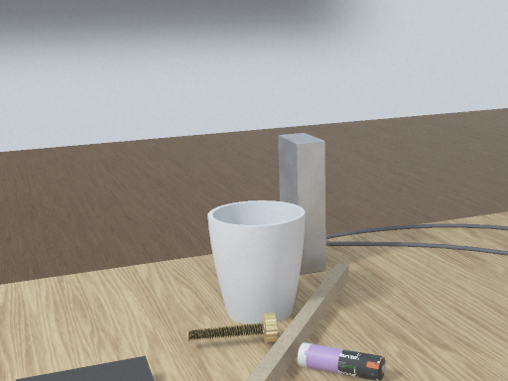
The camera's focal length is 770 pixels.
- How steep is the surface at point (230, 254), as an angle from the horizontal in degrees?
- Approx. 84 deg
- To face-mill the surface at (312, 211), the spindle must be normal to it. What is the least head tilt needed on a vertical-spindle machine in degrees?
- Approx. 90 deg
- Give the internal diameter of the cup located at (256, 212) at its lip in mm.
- Approx. 59 mm
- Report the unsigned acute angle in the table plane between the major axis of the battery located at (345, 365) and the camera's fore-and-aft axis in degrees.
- Approx. 63 deg
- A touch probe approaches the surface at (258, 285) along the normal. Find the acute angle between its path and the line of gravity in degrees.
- Approx. 81 deg
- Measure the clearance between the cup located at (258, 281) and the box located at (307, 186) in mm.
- Approx. 45 mm
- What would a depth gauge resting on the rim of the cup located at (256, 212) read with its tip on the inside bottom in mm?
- Approx. 69 mm
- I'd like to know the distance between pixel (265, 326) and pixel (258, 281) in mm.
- Approx. 34 mm
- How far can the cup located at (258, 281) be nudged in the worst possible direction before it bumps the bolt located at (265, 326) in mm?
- Approx. 15 mm
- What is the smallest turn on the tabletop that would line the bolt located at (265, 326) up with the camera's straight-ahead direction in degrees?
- Approx. 83 deg
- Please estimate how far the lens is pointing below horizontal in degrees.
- Approx. 14 deg
